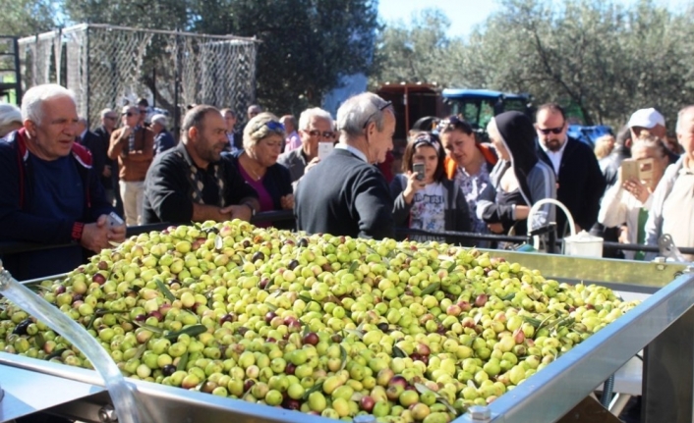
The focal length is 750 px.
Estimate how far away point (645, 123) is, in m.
6.082
